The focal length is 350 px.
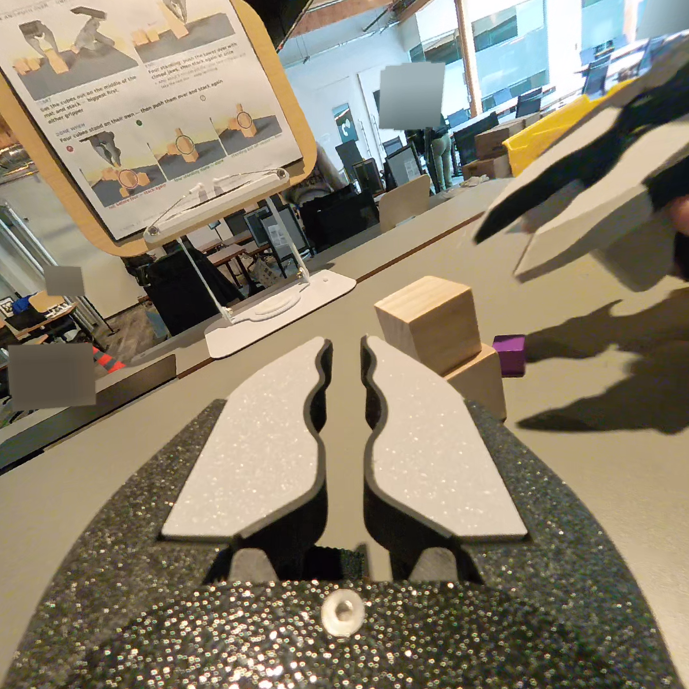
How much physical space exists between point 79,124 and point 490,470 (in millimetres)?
592

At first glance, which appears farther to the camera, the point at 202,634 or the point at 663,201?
the point at 663,201

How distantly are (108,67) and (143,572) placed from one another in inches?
23.78

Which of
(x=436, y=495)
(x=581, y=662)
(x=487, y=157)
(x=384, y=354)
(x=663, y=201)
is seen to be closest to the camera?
(x=581, y=662)

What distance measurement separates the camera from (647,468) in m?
0.160

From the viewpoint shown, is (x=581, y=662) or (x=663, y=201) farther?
(x=663, y=201)

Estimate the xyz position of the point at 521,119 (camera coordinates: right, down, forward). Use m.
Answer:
(1.158, -1.450, 2.448)

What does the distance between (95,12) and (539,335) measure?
2.032 feet

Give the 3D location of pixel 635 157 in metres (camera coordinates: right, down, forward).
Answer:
(0.125, -0.079, 0.159)

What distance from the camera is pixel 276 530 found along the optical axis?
6.4 centimetres

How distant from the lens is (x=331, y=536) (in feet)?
0.612

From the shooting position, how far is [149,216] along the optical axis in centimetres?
48.7

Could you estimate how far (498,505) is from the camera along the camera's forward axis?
6.7 centimetres

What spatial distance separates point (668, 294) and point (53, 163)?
64.5cm

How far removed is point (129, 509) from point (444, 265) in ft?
1.469

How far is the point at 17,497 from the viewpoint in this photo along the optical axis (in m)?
0.343

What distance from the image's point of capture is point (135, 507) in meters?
0.066

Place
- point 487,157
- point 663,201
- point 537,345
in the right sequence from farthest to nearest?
point 487,157
point 537,345
point 663,201

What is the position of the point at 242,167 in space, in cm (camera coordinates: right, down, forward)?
(-14.3, -24.2, 51.8)

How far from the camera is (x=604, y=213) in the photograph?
0.501 feet

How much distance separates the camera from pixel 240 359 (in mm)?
436

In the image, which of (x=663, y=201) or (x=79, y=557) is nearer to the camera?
(x=79, y=557)

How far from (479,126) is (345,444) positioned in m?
3.351
